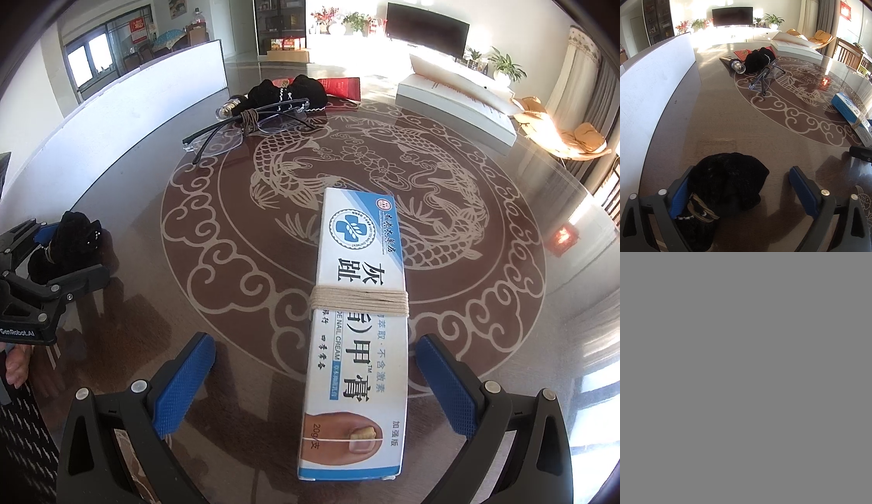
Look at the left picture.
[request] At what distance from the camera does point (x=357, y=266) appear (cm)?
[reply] Approximately 10.4 cm.
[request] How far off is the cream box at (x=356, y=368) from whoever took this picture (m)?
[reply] Roughly 0.083 m from the viewpoint.
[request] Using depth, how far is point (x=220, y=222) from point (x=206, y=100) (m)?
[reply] Just about 0.300 m.
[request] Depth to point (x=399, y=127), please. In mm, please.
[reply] Looks like 221 mm.
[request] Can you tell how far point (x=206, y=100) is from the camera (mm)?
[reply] Close to 290 mm.
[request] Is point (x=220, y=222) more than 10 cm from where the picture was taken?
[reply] Yes
